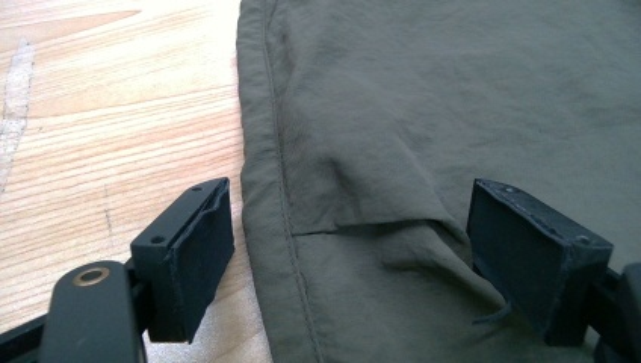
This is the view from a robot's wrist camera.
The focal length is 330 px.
Estimate depth: the spot at (x=325, y=312). 80 mm.
depth of the spot at (x=40, y=268) 101 mm.
Could you work out the distance between the spot at (x=105, y=91) and the spot at (x=40, y=268)? 74 mm.
Could you figure out which of the spot at (x=410, y=59) and the spot at (x=520, y=242) is farther away? The spot at (x=410, y=59).
